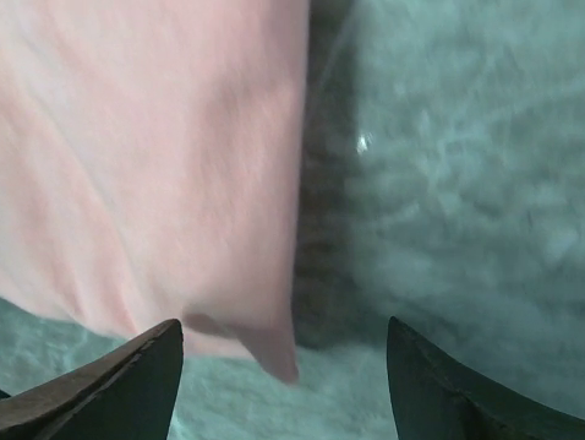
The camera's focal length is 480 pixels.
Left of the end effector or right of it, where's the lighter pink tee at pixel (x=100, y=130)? left
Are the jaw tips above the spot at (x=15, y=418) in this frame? yes
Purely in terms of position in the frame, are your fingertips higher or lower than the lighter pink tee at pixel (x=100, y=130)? lower
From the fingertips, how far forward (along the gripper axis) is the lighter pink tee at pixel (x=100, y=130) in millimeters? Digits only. 51
